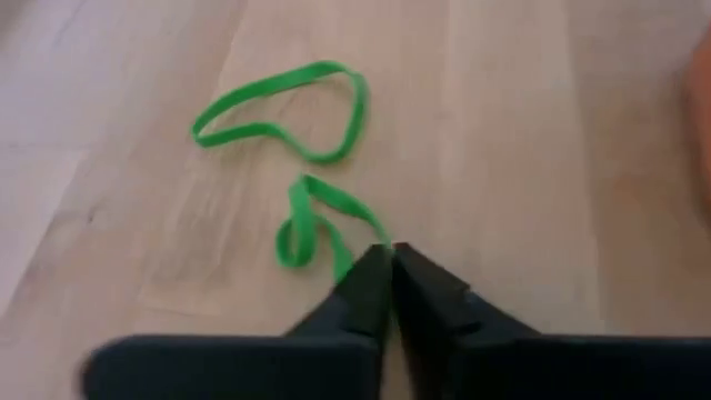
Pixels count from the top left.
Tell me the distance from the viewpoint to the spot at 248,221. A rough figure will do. 120 mm.
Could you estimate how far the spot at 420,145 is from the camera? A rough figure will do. 123 mm.
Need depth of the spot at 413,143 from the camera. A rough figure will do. 123 mm.
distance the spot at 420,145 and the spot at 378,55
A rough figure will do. 45 mm.
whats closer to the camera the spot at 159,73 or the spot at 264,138 The spot at 264,138.
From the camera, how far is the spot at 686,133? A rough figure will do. 111 mm.
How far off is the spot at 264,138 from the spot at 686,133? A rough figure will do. 138 mm.
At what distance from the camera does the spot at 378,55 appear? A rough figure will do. 141 mm.
